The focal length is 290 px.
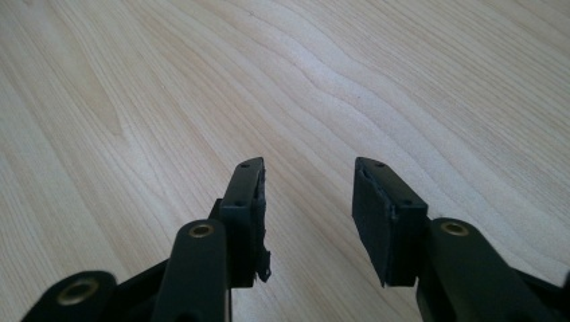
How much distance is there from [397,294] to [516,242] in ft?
0.200

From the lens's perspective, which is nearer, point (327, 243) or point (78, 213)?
point (327, 243)

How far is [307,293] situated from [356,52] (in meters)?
0.136

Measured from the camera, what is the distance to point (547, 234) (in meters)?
0.134

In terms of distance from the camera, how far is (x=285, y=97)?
17.0 cm

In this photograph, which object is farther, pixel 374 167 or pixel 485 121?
pixel 485 121

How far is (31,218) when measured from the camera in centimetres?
16.9

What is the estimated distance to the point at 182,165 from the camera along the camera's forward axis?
166mm

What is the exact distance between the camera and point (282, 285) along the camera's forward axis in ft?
0.465

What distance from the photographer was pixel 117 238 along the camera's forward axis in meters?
0.158

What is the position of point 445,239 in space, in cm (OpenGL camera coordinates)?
(3.5, -1.7, -6.4)

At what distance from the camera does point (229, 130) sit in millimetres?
168

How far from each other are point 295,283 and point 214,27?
16.4 cm

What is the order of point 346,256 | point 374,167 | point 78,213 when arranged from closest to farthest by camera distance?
point 374,167
point 346,256
point 78,213

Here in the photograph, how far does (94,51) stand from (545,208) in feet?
0.909

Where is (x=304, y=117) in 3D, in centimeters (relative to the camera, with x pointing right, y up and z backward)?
(1.1, 2.5, -16.5)

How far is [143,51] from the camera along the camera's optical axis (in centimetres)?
19.2

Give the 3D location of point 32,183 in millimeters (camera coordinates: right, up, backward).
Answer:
(-152, -14, -175)

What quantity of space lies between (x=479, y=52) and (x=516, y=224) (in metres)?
0.095

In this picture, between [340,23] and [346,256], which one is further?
[340,23]

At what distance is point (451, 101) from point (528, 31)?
0.204 ft

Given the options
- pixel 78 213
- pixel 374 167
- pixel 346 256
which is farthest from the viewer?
pixel 78 213

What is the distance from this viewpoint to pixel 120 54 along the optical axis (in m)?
0.194
